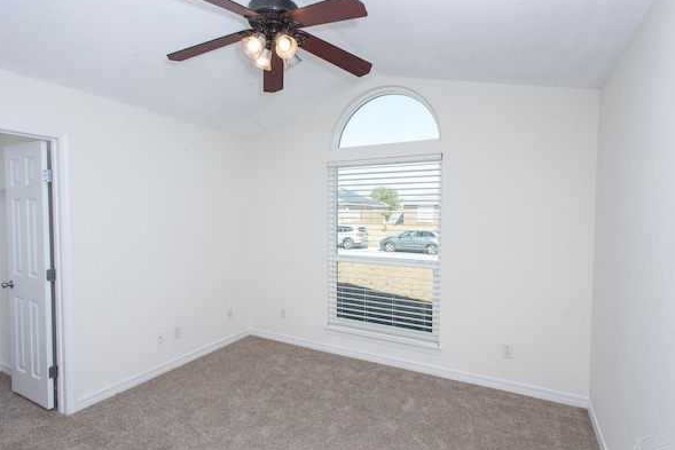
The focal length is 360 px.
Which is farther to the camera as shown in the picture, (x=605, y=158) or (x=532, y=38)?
(x=605, y=158)

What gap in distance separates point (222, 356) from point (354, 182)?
7.62 feet

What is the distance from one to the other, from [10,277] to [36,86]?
1.61 metres

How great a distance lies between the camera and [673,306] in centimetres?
142

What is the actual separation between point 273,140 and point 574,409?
382cm

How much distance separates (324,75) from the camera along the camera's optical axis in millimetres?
3302

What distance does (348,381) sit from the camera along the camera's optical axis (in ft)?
10.7

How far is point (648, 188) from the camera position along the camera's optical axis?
1720mm

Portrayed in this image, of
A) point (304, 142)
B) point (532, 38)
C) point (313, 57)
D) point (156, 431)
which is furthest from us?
point (304, 142)

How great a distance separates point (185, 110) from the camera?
11.1ft

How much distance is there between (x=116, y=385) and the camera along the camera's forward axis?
2999mm

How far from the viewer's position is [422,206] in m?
3.51

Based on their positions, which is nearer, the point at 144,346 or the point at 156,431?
the point at 156,431

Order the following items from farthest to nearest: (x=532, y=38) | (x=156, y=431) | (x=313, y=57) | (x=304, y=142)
(x=304, y=142)
(x=313, y=57)
(x=156, y=431)
(x=532, y=38)

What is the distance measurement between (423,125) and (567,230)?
1.53 m

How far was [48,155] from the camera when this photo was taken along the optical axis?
268 centimetres

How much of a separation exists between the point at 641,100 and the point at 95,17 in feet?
9.63

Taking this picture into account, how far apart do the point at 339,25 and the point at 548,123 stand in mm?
1814

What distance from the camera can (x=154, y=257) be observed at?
335 cm

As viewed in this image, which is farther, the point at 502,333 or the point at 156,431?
the point at 502,333

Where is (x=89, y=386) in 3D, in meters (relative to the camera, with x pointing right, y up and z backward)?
(-1.97, -1.29, -2.82)

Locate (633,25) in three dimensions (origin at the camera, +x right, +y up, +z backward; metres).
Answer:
(1.48, 1.00, -1.86)

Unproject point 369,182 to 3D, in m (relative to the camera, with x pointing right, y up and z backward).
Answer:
(0.33, 0.44, -3.78)
